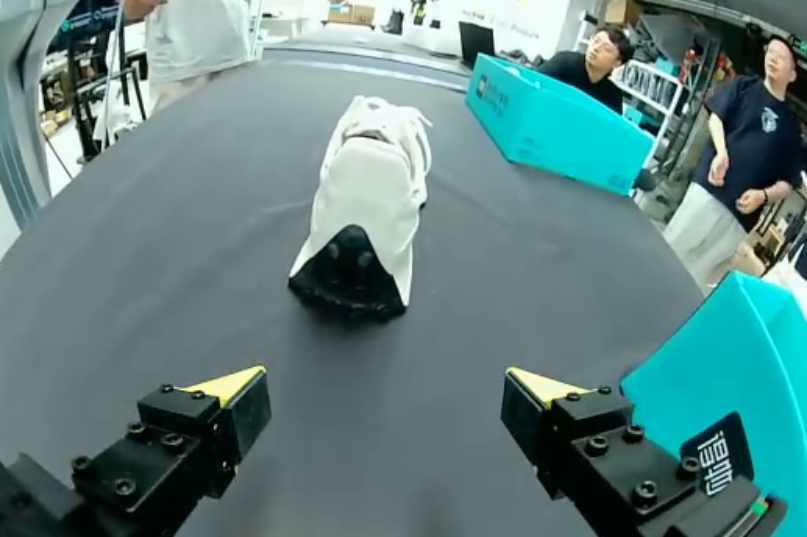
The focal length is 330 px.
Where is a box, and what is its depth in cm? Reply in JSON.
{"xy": [548, 127], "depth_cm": 46.4}
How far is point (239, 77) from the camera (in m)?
0.688
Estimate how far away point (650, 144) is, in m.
0.459
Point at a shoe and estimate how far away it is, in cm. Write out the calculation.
Pixel: (351, 269)
Endpoints: (316, 193), (417, 223)
Size in the image = sqrt((417 - 316)**2 + (223 - 193)**2) = 105 px
Actual size ~ 6.5 cm
Depth = focal length * actual size / size in the image = 330 * 6.5 / 105 = 20.4 cm
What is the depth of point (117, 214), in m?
0.259
